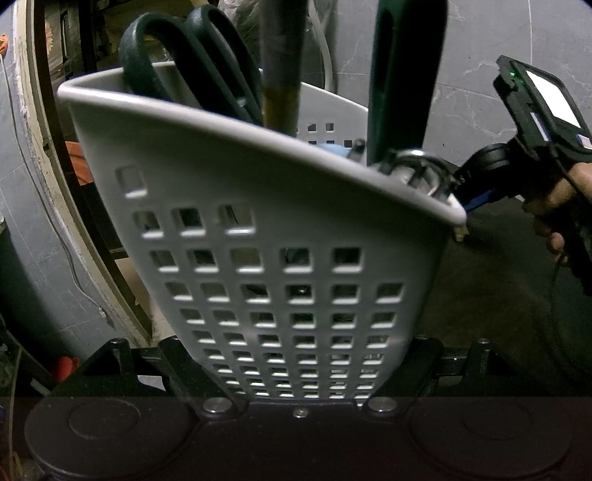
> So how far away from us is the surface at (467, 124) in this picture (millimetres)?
Roughly 384 mm.
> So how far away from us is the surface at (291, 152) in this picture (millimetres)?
Roughly 43 mm.
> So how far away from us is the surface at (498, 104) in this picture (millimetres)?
Roughly 314 mm.
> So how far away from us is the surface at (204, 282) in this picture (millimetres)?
Roughly 63 mm.
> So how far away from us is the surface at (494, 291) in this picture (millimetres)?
Roughly 202 mm.
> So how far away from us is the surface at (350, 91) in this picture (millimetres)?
Roughly 653 mm.
